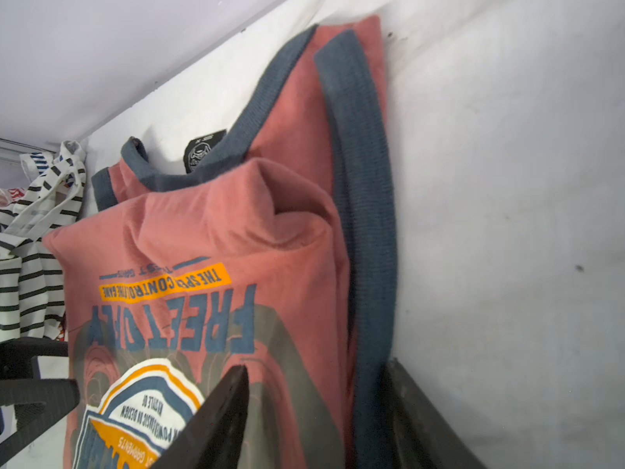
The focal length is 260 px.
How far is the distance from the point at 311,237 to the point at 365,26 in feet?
0.282

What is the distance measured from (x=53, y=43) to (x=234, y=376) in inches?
14.07

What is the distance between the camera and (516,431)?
2.96 inches

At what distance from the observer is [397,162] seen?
10.1 centimetres

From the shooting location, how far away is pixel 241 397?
90 mm

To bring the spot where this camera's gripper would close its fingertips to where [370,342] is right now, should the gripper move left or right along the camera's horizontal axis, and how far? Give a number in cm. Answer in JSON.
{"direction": "right", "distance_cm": 1.9}

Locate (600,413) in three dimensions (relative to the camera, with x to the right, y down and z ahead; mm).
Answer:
(72, 42, 66)

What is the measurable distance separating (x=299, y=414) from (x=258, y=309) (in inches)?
1.39

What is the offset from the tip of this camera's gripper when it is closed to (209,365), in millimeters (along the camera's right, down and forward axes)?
(-45, 3, 19)

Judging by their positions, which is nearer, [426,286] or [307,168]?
[426,286]

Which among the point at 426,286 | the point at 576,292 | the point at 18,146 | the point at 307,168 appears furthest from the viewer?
the point at 18,146

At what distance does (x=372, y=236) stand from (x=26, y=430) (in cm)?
24.1

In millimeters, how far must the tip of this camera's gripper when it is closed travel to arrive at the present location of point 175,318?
81

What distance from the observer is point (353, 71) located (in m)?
0.104

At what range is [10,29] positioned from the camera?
241 mm

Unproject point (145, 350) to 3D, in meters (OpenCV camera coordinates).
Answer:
(-0.092, 0.060, 0.145)

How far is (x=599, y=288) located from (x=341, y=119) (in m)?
0.092

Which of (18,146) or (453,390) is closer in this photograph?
(453,390)

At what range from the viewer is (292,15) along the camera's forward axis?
0.143 m

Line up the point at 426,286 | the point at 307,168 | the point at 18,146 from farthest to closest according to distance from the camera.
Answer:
1. the point at 18,146
2. the point at 307,168
3. the point at 426,286

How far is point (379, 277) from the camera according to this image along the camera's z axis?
0.093 m

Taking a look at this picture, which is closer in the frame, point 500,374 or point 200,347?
point 500,374

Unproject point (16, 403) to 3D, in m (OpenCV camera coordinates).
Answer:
(-0.179, 0.095, 0.160)

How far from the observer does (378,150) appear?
0.325 feet

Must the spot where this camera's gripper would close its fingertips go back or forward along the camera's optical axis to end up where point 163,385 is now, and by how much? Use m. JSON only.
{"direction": "forward", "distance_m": 0.038}

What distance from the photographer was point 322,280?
9.0 cm

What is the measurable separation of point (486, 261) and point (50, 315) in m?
0.422
